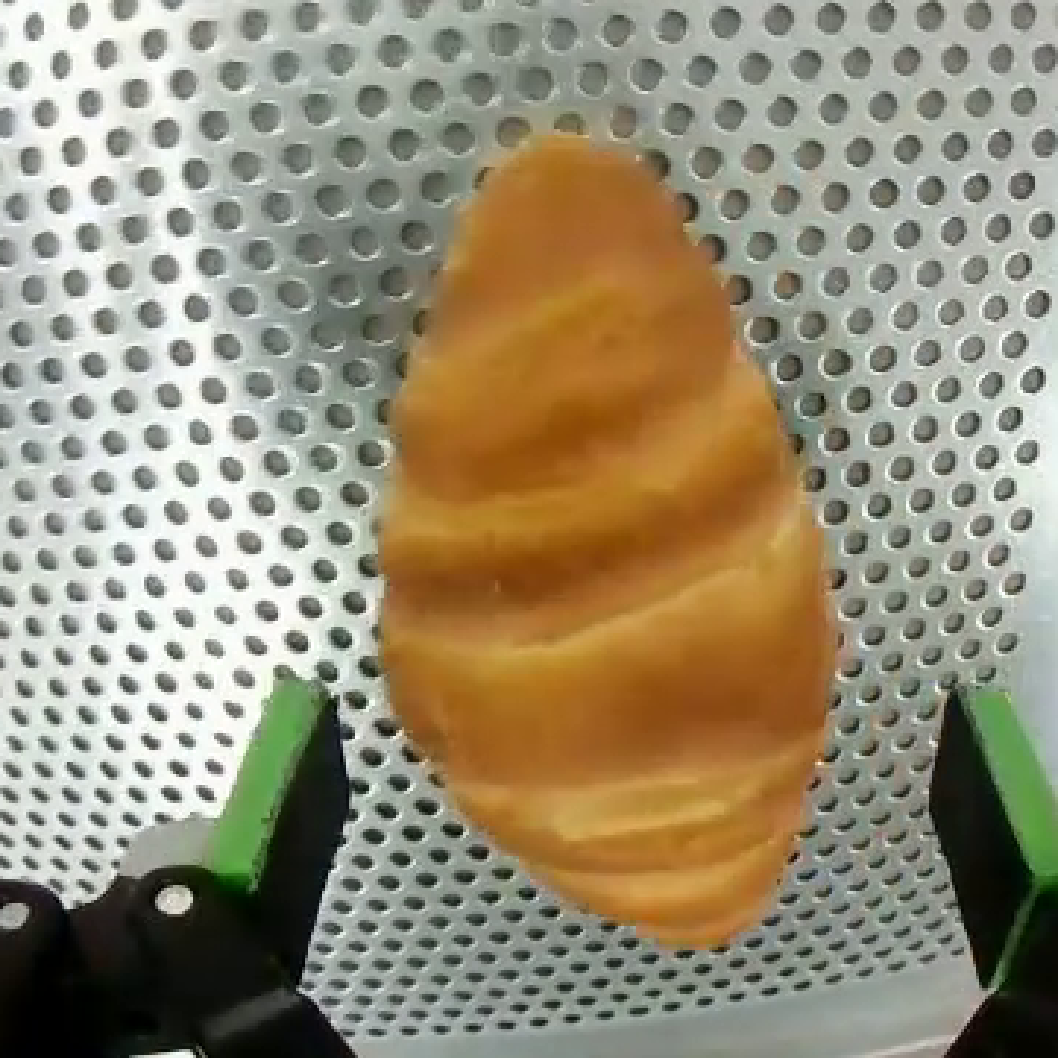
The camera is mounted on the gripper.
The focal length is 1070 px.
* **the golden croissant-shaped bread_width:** 0.064 m
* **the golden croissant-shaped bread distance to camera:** 0.134 m
